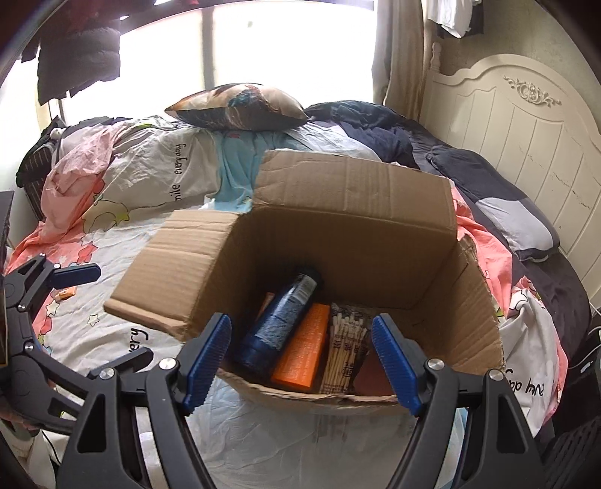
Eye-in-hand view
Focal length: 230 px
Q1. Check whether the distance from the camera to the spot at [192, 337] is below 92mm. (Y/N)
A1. N

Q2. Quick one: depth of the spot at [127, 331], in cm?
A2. ~27.5cm

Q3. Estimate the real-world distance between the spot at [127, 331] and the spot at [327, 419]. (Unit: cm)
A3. ~31.8cm

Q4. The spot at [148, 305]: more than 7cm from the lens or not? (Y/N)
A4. Y

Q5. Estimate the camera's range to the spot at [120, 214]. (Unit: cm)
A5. ~48.8cm

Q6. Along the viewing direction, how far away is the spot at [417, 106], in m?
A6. ~1.100m

